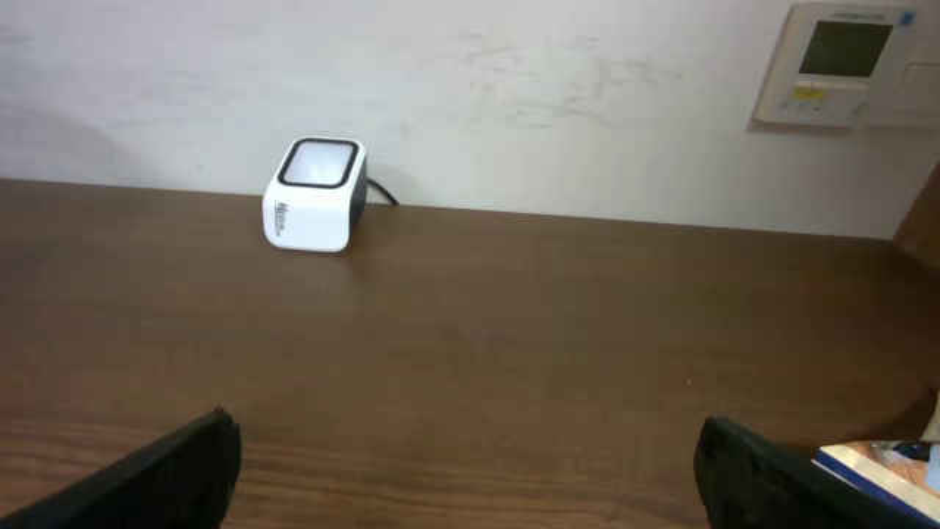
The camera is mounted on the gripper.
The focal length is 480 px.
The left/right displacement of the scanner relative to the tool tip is 6 inches to the left.
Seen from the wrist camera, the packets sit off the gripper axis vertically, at 5 inches down.
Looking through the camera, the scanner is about 19 inches away.
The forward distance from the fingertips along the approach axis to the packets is 4 inches.
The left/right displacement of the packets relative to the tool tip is 8 inches to the right.
